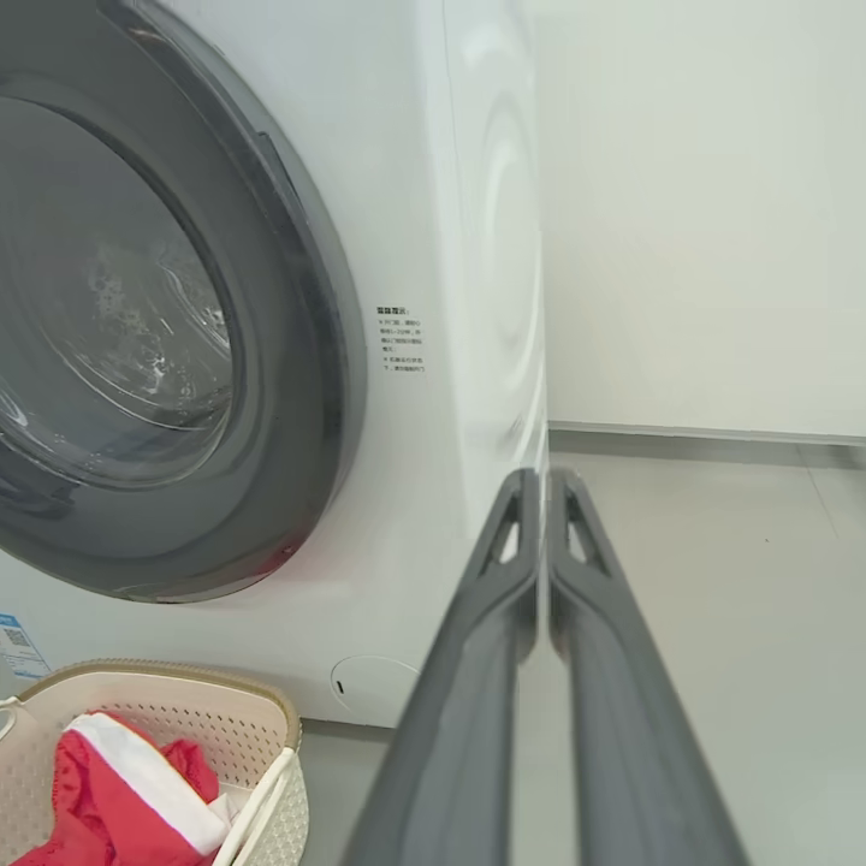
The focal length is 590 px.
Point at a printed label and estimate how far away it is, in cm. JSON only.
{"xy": [399, 322], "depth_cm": 38.3}
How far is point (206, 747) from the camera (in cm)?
55.5
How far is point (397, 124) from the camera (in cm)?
32.7
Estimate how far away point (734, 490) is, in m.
1.004
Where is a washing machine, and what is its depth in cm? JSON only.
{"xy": [137, 500], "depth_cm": 46.0}
